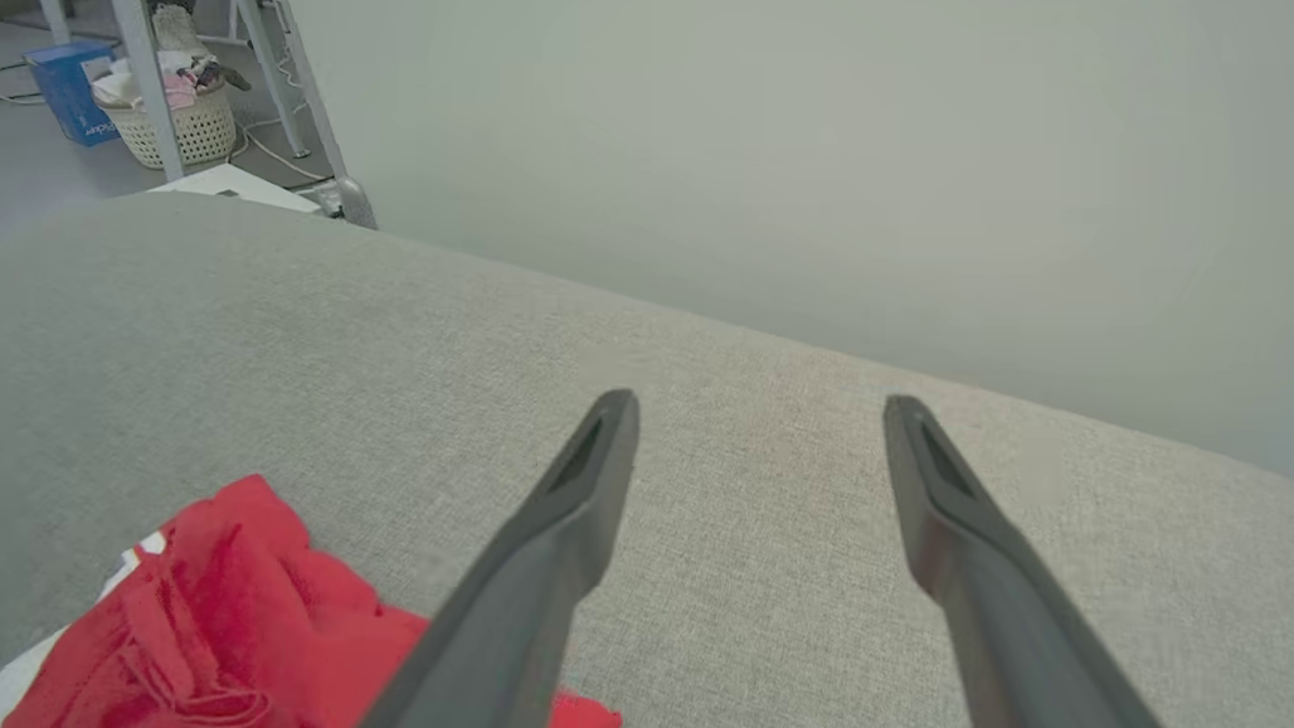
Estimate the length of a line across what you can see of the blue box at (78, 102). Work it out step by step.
Real size ≈ 23.3 cm
Edges: (66, 45), (88, 145)
Size in pixels = √((88 - 66)² + (145 - 45)²) = 102 px
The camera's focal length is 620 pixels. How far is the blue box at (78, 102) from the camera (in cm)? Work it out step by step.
Depth = focal length × real size / size in pixels = 620 × 23.3 / 102 = 141.6 cm
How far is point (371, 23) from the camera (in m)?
0.649
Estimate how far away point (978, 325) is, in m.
0.586
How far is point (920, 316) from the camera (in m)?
0.602
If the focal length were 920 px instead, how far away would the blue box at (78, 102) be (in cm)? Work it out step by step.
Depth = focal length × real size / size in pixels = 920 × 23.3 / 102 = 210.2 cm
